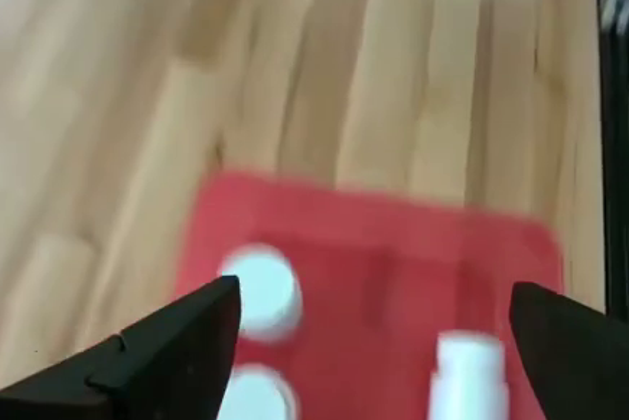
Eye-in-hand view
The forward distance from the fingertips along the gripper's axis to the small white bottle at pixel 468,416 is 88 mm.
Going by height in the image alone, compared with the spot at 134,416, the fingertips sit higher.
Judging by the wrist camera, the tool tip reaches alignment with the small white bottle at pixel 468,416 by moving down.
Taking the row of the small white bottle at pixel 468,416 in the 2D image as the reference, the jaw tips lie above it.
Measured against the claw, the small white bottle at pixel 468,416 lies right.
